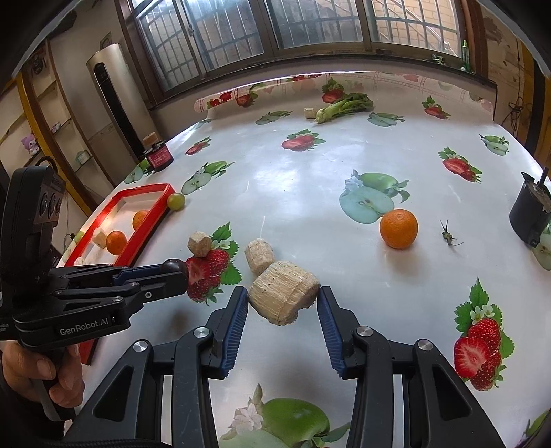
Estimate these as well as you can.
<question>Suppose the small green fruit located at (176, 200) is moved to where the orange located at (398, 227) now sits. Which way does it go in the image, right or left?</question>
<answer>Right</answer>
<question>If objects are stored in an array ordered by image column, with index 0 at the left, which gets the last index: the orange located at (398, 227) or the small green fruit located at (176, 200)?</question>
<answer>The orange</answer>
